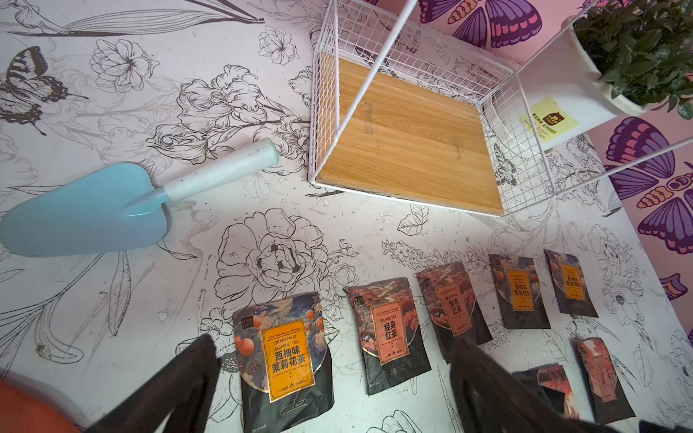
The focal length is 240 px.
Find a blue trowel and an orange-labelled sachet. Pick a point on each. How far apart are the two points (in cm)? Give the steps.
Blue trowel: pixel (87, 209), depth ≈ 18.8 cm
Orange-labelled sachet: pixel (287, 359), depth ≈ 20.2 cm
Difference in the image plane ≈ 19.3 cm
Depth difference = 20.2 - 18.8 = 1.4 cm
Total distance = sqrt(difference in the image plane^2 + depth difference^2) = sqrt(19.3^2 + 1.4^2) = 19.4 cm
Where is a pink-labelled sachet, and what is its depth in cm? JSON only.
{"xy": [389, 333], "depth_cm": 24.3}
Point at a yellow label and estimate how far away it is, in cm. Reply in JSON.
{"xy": [549, 118], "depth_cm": 36.3}
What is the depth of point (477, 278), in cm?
31.3
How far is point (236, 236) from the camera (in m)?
0.228
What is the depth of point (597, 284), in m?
0.396
